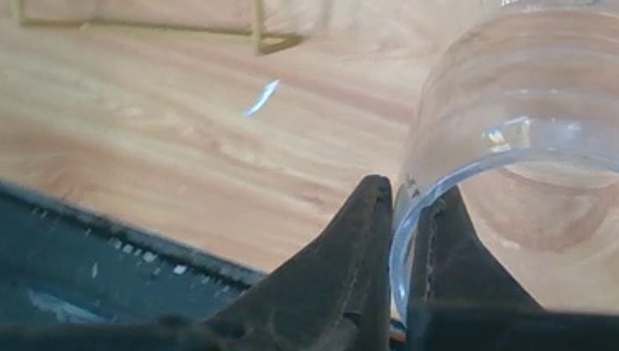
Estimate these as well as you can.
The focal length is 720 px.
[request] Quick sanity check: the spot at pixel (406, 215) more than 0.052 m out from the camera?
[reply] Yes.
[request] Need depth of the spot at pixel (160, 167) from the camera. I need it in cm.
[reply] Roughly 47.4 cm from the viewpoint.
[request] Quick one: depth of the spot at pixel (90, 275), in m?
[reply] Close to 0.531 m.
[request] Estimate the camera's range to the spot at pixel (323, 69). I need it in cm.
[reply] It's 39.9 cm away.
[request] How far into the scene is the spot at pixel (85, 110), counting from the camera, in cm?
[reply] 48.6 cm.
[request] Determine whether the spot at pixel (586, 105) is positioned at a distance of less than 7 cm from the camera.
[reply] No.
